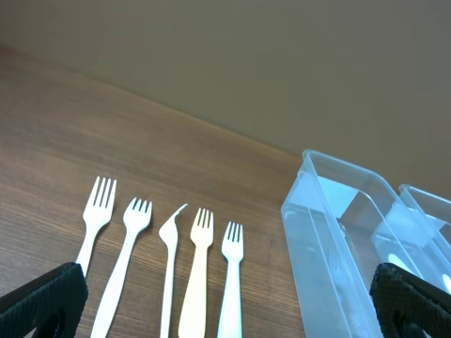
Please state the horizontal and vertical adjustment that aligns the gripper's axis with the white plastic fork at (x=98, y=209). 142 mm left, then 108 mm down
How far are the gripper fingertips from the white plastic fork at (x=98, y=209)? 268 mm
